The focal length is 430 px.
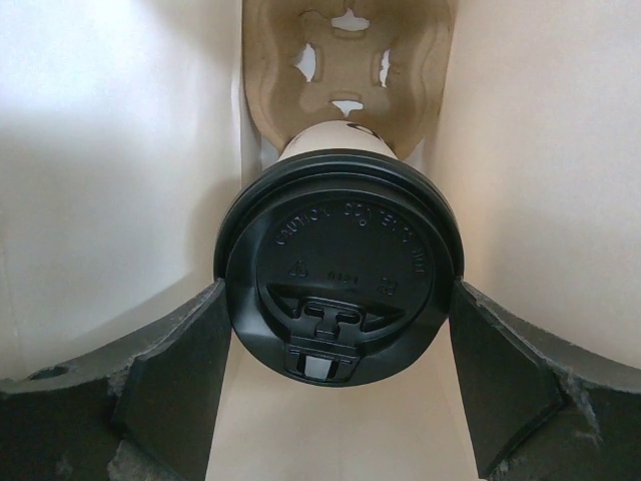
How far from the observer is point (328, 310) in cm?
14.4

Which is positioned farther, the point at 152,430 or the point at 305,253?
the point at 305,253

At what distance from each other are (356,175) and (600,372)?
84 millimetres

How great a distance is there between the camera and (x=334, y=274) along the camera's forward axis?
14.0 centimetres

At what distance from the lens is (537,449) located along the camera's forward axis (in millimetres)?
78

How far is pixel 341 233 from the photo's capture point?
0.445ft

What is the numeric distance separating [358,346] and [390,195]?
0.177ft

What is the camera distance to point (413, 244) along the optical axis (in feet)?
0.443

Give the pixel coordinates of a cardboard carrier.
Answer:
(274,60)

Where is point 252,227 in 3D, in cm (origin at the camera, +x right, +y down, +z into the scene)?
(-2.1, -0.4, 13.6)

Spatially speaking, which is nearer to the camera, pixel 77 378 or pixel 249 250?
pixel 77 378

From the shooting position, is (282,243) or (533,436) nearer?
(533,436)

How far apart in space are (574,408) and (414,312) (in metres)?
0.079

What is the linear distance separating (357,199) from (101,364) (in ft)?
0.260

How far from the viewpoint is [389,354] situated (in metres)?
0.150

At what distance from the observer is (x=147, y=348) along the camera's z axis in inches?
3.58

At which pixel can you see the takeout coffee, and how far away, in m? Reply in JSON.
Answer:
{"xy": [338, 271], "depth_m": 0.140}

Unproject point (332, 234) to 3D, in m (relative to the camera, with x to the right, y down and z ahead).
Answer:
(0.004, -0.002, 0.136)

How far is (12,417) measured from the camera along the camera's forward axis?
0.170ft
